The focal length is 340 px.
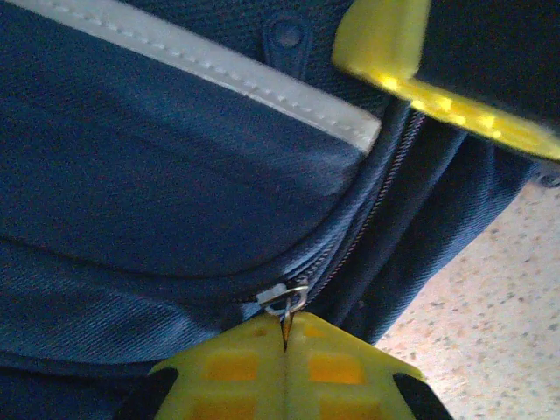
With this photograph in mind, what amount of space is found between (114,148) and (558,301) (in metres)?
0.203

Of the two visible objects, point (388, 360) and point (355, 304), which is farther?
point (355, 304)

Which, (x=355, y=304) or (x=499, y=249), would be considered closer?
(x=355, y=304)

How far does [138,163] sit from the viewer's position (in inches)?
3.30

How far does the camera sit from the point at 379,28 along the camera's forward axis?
6.9cm

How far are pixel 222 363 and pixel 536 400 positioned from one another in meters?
0.172

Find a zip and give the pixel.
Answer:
(371, 211)

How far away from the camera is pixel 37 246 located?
0.085 meters

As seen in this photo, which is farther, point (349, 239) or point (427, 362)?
point (427, 362)

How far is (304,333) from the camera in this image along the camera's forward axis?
0.259ft

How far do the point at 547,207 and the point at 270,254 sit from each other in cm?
15.3

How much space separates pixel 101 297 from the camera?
8.8cm

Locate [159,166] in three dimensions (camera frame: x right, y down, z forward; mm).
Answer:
(-30, -11, 85)

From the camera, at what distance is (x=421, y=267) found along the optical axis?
11.1cm

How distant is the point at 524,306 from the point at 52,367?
0.194 m

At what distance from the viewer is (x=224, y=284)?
0.091 meters

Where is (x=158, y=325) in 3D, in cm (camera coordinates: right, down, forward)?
(-3.3, 3.1, 9.1)

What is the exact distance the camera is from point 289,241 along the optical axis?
92 mm
